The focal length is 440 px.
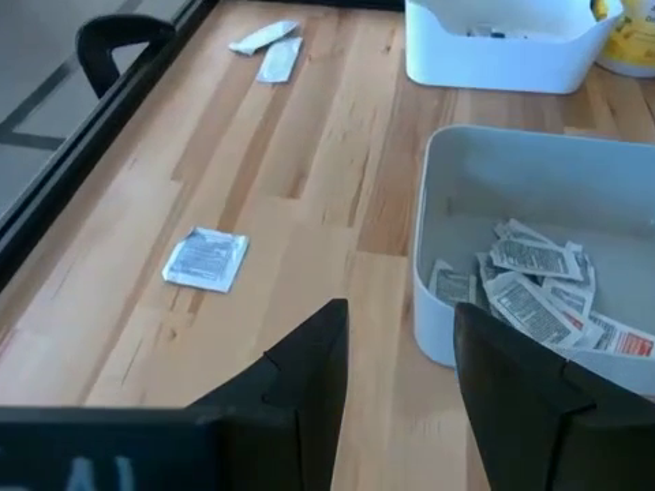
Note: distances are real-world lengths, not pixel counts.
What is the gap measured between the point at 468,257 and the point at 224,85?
314mm

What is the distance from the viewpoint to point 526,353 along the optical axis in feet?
0.244

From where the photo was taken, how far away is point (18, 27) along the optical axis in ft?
8.290

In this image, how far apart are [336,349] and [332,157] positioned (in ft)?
1.077

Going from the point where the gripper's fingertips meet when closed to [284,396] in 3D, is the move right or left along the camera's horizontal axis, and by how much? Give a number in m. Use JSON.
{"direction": "left", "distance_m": 0.027}

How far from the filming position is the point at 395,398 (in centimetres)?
26.0

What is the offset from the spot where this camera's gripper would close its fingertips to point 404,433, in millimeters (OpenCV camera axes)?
(23, 87, 139)

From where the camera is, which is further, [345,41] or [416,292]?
[345,41]

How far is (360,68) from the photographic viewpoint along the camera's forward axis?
478mm

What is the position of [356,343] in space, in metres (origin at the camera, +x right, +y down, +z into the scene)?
(0.019, 0.063, 0.284)

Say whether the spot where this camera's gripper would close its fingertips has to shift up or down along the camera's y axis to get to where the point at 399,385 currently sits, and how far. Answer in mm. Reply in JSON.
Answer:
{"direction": "down", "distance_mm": 65}

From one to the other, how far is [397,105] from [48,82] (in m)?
2.309

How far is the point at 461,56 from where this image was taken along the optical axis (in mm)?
418

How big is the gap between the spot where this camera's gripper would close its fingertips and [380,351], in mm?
178

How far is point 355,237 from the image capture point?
0.336 metres

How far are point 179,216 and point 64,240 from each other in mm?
84

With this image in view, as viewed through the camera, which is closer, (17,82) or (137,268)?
(137,268)

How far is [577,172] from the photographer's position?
287 millimetres

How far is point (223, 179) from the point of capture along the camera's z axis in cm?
38.4

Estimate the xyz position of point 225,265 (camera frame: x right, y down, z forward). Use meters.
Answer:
(-0.072, 0.014, 0.327)

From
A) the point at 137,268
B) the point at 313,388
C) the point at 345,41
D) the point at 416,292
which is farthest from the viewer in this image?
the point at 345,41

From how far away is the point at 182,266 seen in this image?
1.079 feet

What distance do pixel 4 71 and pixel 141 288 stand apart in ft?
8.354

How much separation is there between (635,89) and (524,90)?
0.122 meters

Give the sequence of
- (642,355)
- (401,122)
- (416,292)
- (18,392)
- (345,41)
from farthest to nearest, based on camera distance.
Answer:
(345,41) → (401,122) → (18,392) → (642,355) → (416,292)

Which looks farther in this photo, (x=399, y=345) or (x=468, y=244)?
(x=468, y=244)

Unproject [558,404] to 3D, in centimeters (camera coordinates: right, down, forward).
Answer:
(3.3, 2.3, 5.9)
